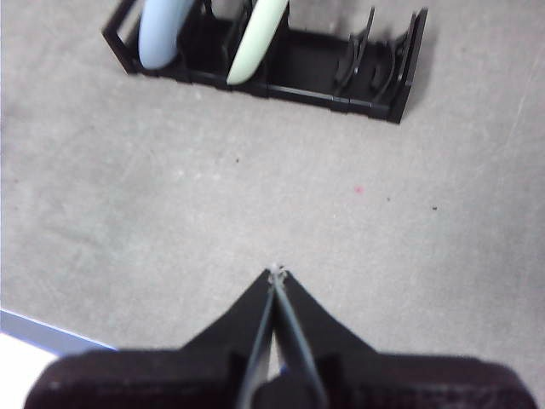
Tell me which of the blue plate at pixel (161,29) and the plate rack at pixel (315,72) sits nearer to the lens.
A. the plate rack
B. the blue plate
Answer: B.
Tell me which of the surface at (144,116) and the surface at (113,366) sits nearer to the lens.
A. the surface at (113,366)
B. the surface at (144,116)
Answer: A.
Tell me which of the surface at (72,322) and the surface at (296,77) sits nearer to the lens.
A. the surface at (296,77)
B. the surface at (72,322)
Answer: B.
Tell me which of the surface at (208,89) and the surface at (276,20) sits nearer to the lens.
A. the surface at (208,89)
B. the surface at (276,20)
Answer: B.
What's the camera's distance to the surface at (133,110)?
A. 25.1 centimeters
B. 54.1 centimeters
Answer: B.
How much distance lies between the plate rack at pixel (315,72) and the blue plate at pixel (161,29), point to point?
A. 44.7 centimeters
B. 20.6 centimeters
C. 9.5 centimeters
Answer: B.
